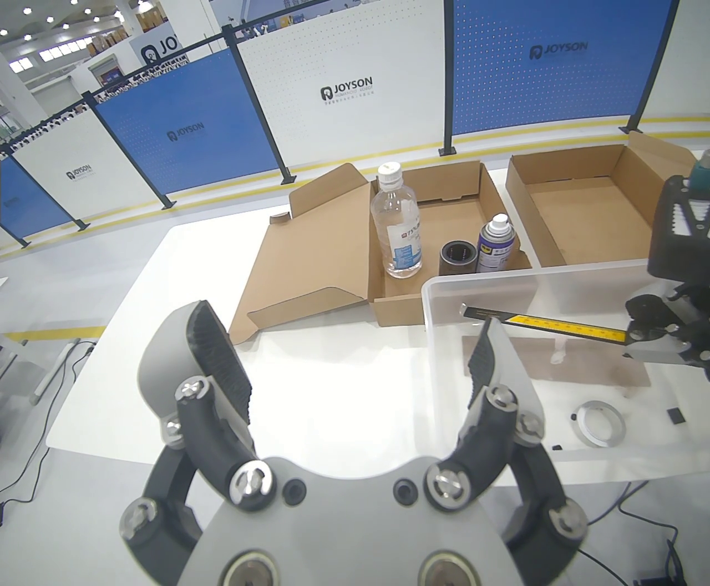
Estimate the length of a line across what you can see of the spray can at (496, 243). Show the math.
Physical size ~ 4.3 cm
Endpoints: (479, 240), (512, 247)
Apparent size = sqrt((512 - 479)**2 + (247 - 240)**2) = 34 px
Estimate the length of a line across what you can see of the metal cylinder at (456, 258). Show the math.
Physical size ~ 4.9 cm
Endpoints: (440, 258), (476, 258)
Apparent size = 476 - 440 = 36 px
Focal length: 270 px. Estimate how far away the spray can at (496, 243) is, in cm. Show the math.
Depth = focal length * physical size / apparent size = 270 * 4.3 / 34 = 34.1 cm
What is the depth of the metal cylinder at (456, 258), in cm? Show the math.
Depth = focal length * physical size / apparent size = 270 * 4.9 / 36 = 36.8 cm
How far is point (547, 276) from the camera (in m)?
0.298
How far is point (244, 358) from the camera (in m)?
0.437
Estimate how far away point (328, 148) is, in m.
2.385
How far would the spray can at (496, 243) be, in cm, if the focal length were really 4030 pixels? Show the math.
Depth = focal length * physical size / apparent size = 4030 * 4.3 / 34 = 509.7 cm
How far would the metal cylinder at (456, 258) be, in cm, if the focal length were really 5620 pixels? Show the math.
Depth = focal length * physical size / apparent size = 5620 * 4.9 / 36 = 764.9 cm
